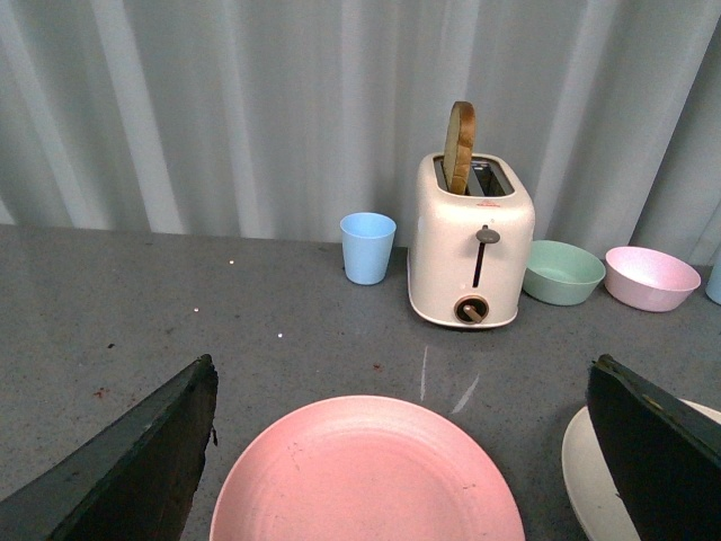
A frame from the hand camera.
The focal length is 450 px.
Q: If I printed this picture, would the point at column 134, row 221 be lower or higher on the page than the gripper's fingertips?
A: higher
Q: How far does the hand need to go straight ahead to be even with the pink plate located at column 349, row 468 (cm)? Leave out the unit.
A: 17.9
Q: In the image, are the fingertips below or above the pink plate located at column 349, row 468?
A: above
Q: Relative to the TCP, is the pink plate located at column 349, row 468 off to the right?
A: no
